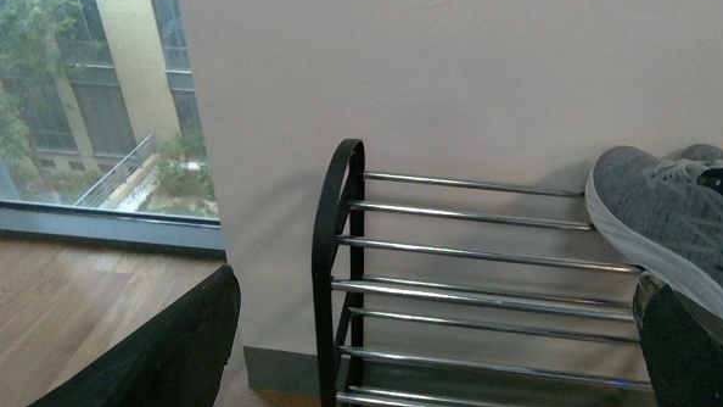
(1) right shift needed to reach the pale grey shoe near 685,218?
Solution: Yep
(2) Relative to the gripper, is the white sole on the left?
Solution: Nope
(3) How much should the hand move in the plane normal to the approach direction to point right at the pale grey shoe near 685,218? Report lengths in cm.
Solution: Right by 21.2 cm, down by 13.2 cm
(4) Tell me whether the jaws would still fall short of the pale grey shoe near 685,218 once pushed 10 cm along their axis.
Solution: Yep
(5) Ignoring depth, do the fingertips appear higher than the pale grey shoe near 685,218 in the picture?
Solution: Nope
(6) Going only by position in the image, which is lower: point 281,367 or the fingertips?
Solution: Point 281,367
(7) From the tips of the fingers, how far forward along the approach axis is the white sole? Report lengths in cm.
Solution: Around 20.2 cm
